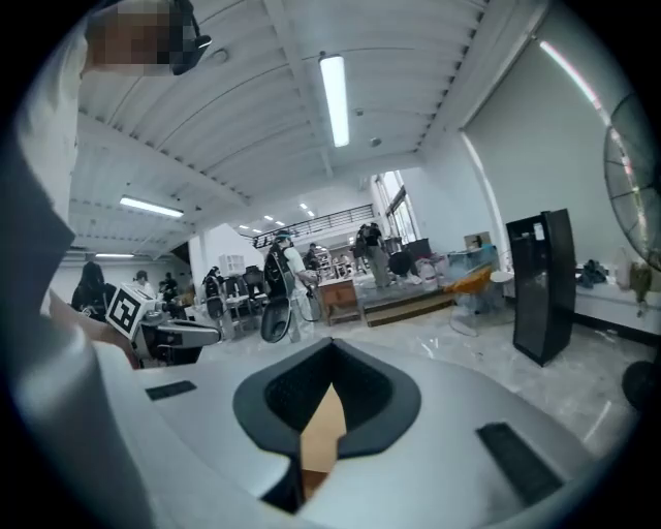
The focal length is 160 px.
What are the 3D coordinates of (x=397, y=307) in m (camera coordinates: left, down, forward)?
(-1.202, 0.906, 2.517)

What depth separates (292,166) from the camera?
8.457 ft

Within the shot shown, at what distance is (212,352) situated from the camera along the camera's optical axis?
2.164m

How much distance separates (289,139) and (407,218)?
16.264ft

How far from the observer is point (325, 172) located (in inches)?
116.10

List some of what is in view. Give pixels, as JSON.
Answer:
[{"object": "black cabinet", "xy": [542, 285]}]

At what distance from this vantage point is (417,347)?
1414mm

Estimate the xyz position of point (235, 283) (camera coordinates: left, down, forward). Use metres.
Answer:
(2.321, 0.688, 3.481)

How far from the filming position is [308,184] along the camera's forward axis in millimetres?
3031

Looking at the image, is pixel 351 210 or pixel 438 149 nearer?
pixel 438 149

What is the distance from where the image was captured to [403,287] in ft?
10.396

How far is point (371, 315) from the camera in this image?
8.123 feet

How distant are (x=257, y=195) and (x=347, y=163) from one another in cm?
207.7

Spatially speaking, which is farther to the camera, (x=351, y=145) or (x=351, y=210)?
(x=351, y=210)

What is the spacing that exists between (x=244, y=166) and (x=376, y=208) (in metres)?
6.074

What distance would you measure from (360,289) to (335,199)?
15.448 feet

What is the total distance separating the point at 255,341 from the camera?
2.578m

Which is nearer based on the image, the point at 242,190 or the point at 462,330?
the point at 462,330
